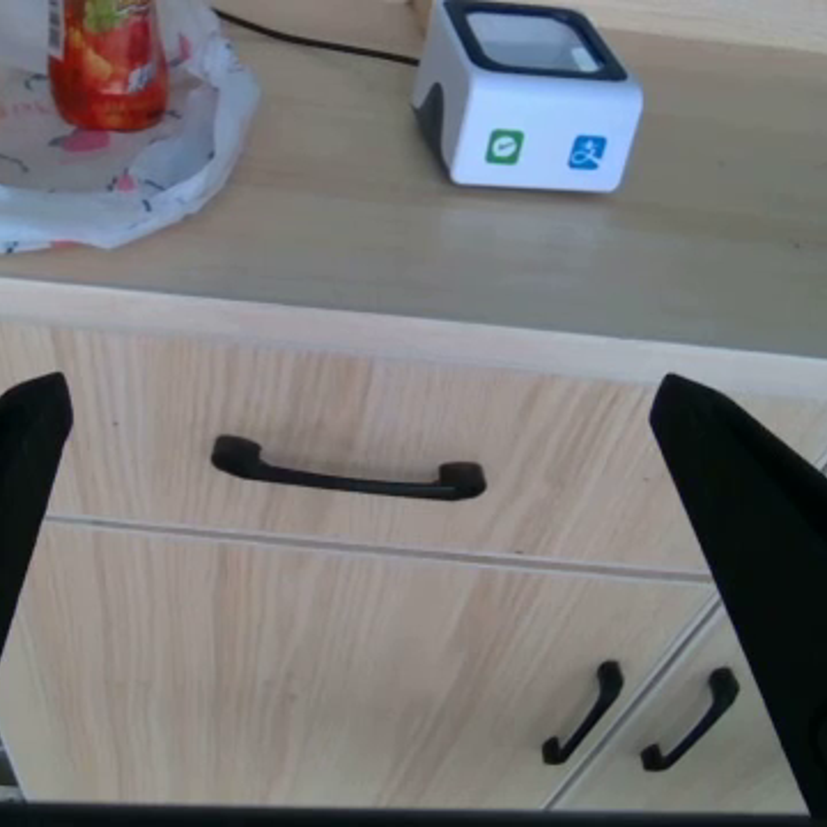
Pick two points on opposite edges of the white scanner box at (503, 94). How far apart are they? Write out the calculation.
Actual span ≈ 12.7 cm
Opposite edges: (414, 89), (641, 103)
Span in the image = √((641 − 414)² + (103 − 89)²) = 227 px
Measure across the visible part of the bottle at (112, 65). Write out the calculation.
Actual span ≈ 6.0 cm
Opposite edges: (49, 65), (166, 65)
Span in the image = 166 − 49 = 117 px
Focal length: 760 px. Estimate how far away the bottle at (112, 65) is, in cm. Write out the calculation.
Depth = focal length × actual span / span in the image = 760 × 6.0 / 117 = 39.0 cm
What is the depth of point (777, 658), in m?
0.10
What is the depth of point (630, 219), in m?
0.40
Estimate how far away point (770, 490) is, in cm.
9.9
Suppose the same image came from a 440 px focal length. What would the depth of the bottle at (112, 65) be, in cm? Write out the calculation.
Depth = focal length × actual span / span in the image = 440 × 6.0 / 117 = 22.6 cm
